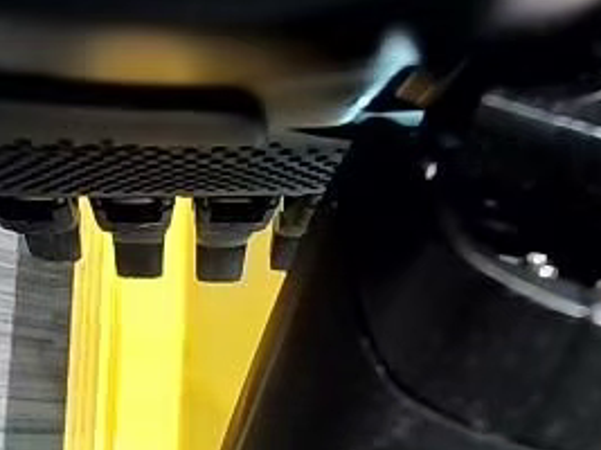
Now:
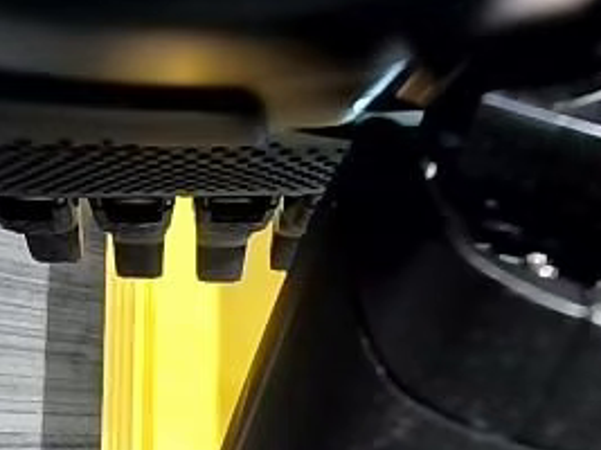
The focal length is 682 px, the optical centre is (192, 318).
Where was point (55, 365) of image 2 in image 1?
[21, 350]
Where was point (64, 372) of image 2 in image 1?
[29, 357]
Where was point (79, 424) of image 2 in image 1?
[43, 409]
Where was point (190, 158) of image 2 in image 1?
on the gripper
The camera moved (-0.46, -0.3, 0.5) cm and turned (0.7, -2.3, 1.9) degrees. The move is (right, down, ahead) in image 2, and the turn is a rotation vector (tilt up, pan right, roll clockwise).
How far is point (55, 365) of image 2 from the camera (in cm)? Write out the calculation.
Same point in image 1: (21, 350)
Lens distortion: small
Corrected for the turn = (21, 350) rotated by (-0.7, 2.3, -1.9) degrees = (51, 363)
Shift in x = 51 - 55 = -4 px, too small to triangulate
Estimated depth ~ 71.6 cm
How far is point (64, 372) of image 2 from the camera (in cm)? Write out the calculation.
Same point in image 1: (29, 357)
Lens distortion: small
Corrected for the turn = (29, 357) rotated by (-0.7, 2.3, -1.9) degrees = (59, 370)
Shift in x = 59 - 64 = -5 px, too small to triangulate
Estimated depth ~ 72.2 cm
